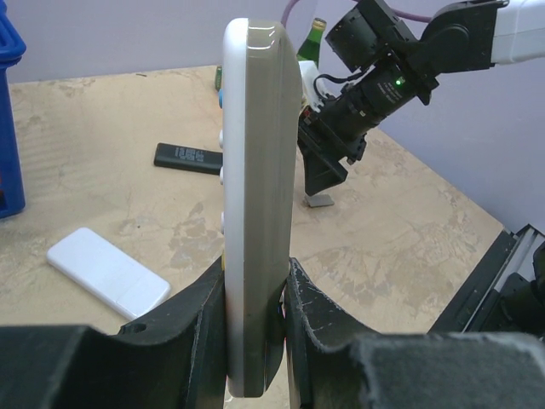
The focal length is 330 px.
closer one? the spot at <468, 130> / the spot at <366, 77>
=> the spot at <366, 77>
What's the spatial distance between the remote @ <255, 170> and the spot at <89, 127>?
=> 537 mm
Is the separation between the spot at <274, 297> and the camera under 57 mm? Write 1 for yes and 0 for no.
=> 0
Give the depth of the remote @ <255, 170> relative to the camera.
=> 89 mm
Figure out the depth difference between the spot at <89, 127> and the closer spot at <149, 278>
=> 156 mm
